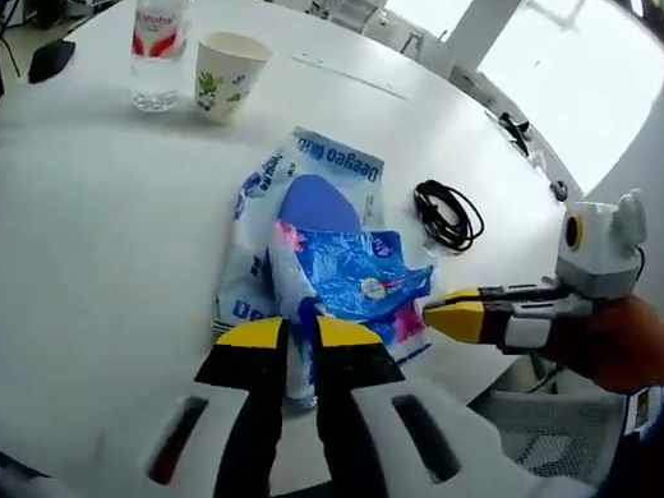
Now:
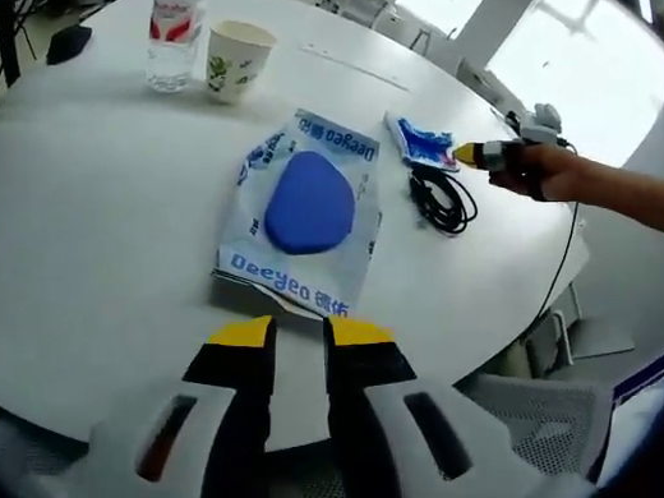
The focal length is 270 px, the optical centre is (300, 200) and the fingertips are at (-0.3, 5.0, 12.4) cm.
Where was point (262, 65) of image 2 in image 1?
[255, 81]
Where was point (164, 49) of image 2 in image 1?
[148, 65]
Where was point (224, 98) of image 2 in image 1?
[215, 118]
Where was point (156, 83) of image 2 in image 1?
[141, 102]
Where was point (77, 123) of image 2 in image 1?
[62, 148]
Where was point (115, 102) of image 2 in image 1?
[101, 125]
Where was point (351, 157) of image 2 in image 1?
[354, 178]
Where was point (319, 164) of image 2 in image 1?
[322, 187]
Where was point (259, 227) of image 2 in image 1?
[261, 266]
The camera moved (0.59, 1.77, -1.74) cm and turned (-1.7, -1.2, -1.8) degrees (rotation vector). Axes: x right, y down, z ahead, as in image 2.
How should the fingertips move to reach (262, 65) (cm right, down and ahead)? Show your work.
In image 1: (255, 81)
Lens distortion: too large to triangulate
Estimated depth ≈ 25.6 cm
Right of the camera ≈ -4.0 cm
Down from the camera ≈ -14.1 cm
From the fingertips = (right, down, depth) - fingertips = (-4.0, -14.1, 25.6) - (-0.3, 5.0, 12.4) = (-3.7, -19.1, 13.2) cm
Between the fingers? no
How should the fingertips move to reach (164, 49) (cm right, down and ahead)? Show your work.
In image 1: (148, 65)
Lens distortion: too large to triangulate
Estimated depth ≈ 21.1 cm
Right of the camera ≈ -13.5 cm
Down from the camera ≈ -14.9 cm
From the fingertips = (right, down, depth) - fingertips = (-13.5, -14.9, 21.1) - (-0.3, 5.0, 12.4) = (-13.2, -19.9, 8.7) cm
Between the fingers? no
